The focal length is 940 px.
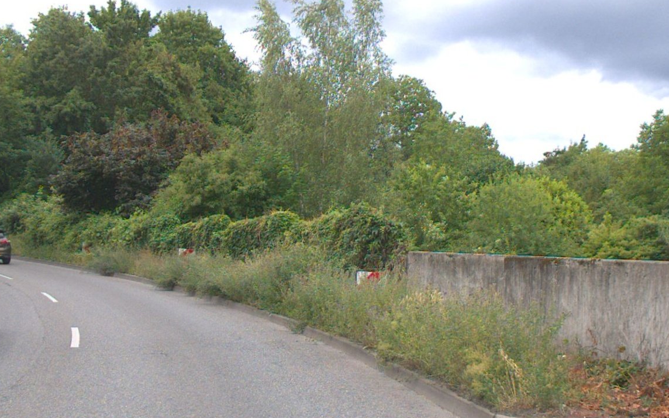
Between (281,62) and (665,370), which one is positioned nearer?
(665,370)

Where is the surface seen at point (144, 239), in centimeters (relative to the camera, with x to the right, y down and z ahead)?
(-710, 108, 3505)

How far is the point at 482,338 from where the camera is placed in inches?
361

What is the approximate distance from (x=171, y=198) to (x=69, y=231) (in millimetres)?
8157

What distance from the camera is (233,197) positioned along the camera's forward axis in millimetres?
34400

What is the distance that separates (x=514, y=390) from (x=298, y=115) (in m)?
31.1

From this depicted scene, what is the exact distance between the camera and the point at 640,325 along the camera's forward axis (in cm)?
888

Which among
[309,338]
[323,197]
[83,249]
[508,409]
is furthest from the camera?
[83,249]

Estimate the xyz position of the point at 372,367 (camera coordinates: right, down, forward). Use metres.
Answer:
(0.47, 1.86, 11.60)

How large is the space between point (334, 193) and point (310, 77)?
4718 millimetres

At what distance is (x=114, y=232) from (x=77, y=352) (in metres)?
23.4

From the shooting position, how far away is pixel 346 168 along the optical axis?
35401 millimetres

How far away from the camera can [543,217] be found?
3873 cm

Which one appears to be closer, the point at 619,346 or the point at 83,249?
the point at 619,346

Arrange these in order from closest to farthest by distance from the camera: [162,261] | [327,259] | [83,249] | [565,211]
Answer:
[327,259], [162,261], [83,249], [565,211]

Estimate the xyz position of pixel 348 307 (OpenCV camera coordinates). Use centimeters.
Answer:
(19, 125, 1246)

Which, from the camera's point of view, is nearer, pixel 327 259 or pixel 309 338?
pixel 309 338

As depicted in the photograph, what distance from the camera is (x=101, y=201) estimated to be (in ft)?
135

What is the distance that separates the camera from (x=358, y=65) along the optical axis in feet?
121

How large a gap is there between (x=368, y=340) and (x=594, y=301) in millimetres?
3606

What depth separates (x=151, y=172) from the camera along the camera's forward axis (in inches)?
1532

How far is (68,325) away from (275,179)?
1937 cm

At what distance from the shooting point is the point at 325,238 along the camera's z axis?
19.1 meters
